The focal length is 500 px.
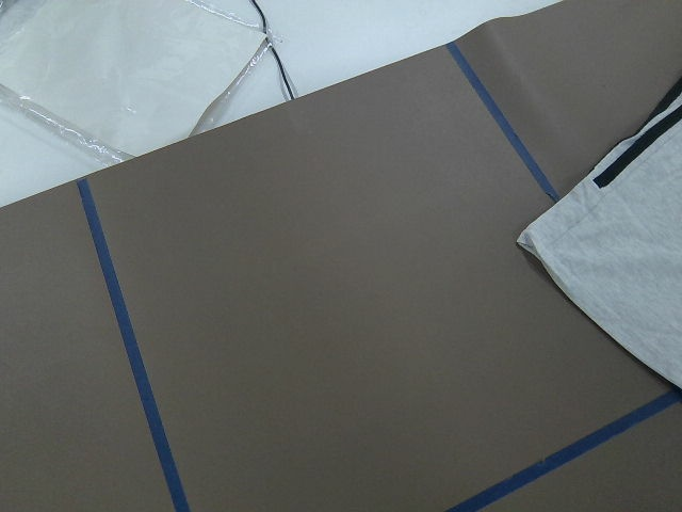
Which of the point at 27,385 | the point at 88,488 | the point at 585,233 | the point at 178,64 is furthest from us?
the point at 178,64

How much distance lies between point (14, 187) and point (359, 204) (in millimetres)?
419

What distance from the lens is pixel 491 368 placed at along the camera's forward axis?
41.5cm

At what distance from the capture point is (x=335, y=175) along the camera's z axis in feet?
1.57

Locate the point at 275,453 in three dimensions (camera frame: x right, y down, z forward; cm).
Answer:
(-5.2, 15.4, 39.2)

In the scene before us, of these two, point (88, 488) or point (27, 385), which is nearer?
point (88, 488)

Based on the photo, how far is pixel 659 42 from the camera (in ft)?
1.76

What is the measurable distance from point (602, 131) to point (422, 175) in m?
0.19

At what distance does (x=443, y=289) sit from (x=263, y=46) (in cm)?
42.6

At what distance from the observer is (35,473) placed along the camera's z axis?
38.5 cm

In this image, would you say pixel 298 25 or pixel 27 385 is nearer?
pixel 27 385

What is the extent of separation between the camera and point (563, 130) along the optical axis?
1.629 feet

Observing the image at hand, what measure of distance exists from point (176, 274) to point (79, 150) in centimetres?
27.2

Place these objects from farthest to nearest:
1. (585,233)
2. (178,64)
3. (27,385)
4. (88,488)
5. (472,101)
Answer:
(178,64), (472,101), (585,233), (27,385), (88,488)

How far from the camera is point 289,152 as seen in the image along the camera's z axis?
19.14 inches

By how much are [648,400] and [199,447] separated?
1.203ft

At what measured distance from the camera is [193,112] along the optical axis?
0.61m

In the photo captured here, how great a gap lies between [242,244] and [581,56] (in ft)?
1.34

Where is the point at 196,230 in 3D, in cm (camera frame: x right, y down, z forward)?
(-13.4, -2.6, 45.7)

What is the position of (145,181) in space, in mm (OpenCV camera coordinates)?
(-188, -74, 474)

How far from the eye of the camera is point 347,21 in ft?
2.22

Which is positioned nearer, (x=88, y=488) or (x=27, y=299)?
(x=88, y=488)

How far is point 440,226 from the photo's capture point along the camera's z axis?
0.46 m
